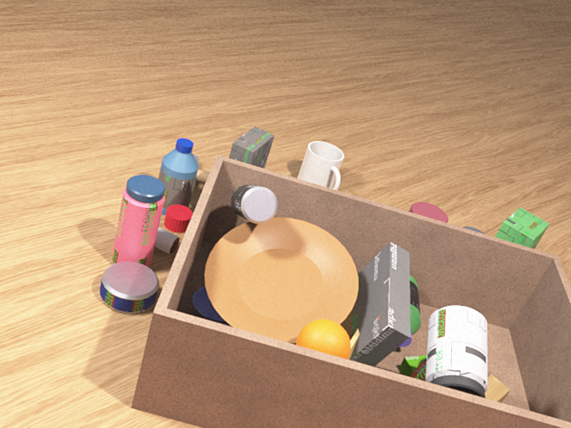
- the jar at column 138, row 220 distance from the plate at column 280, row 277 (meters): 0.23
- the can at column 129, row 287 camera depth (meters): 1.03
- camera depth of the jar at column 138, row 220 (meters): 1.04
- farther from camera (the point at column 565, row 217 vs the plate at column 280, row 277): point at column 565, row 217
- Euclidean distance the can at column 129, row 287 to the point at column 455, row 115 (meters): 1.33
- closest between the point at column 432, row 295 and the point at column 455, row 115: point at column 432, row 295
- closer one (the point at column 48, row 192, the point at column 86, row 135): point at column 48, row 192
